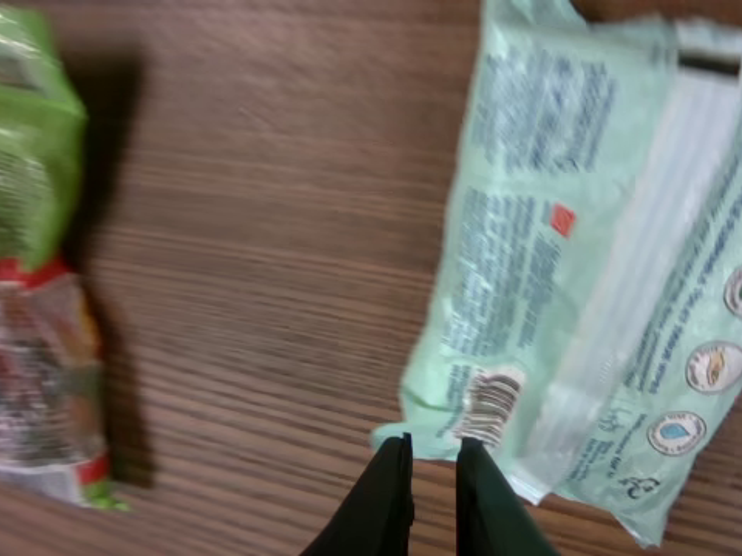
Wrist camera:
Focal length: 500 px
<question>If you had to move the teal packet by hand to line it up with the gripper, which sideways direction in the image would you move it?</question>
<answer>Left</answer>
<question>If the barcode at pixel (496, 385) were moved to the right, would it end up farther from the gripper? (yes/no)</question>
<answer>Yes</answer>
<question>Assuming the teal packet stays put, should the barcode be carried down or up in the picture to reach it?</question>
<answer>Up</answer>
